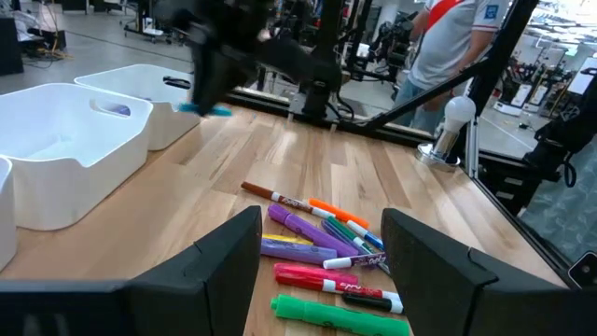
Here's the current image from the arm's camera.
Q: If the image is covered over from the top downward, is the red marker at (x=310, y=283) hidden before the purple marker at (x=291, y=220)?
A: no
Q: A scanner reads this picture one horizontal line at a time, beginning with the bottom line. Which of the purple marker at (x=291, y=220) or the red marker at (x=310, y=283) does it reach first?
A: the red marker
